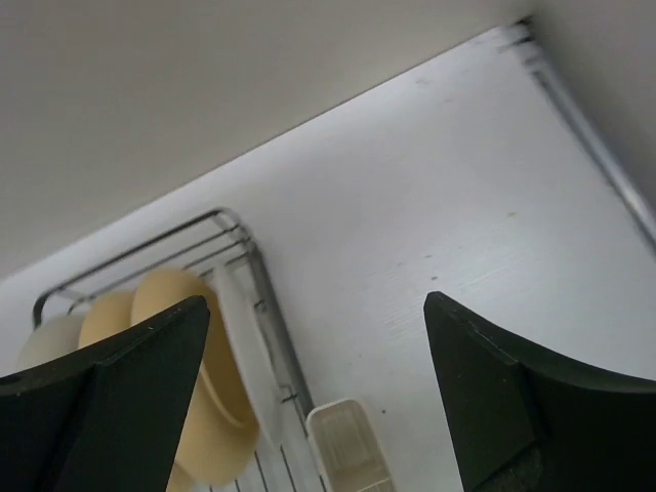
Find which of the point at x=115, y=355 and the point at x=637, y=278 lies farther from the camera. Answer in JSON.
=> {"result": "point at x=637, y=278"}
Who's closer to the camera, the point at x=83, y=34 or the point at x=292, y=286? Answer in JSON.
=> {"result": "point at x=83, y=34"}
